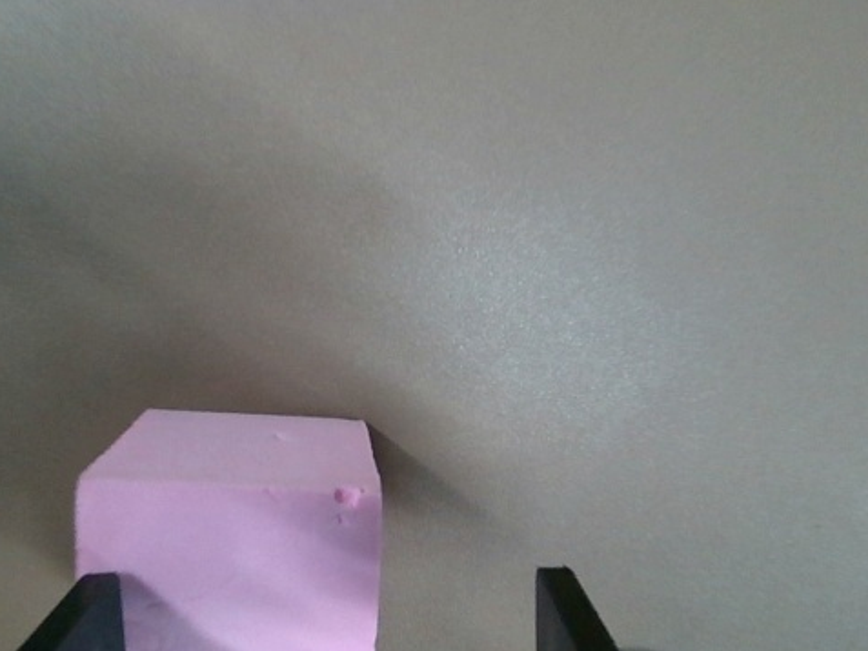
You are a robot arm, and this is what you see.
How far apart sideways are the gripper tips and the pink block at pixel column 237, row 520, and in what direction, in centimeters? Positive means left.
+1.8

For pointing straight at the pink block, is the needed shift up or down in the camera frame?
up

